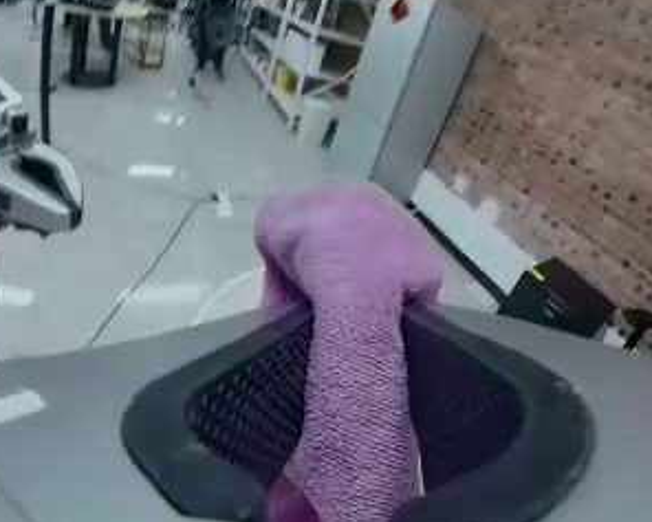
The depth at point (194, 106) is 2.90 m.
Out of point (73, 243) and point (98, 117), closest to the camera is point (73, 243).
Seen from the camera, point (595, 87) lies at a depth of 1.23 m.
The range from the camera to point (78, 73) is 2.54 m.
Judging by eye, point (122, 172) is 1.90 m from the camera.
The distance from point (78, 73) to point (595, 87) is 4.22 m.
Along the camera's viewing axis, point (164, 311) is 1.40 m out.
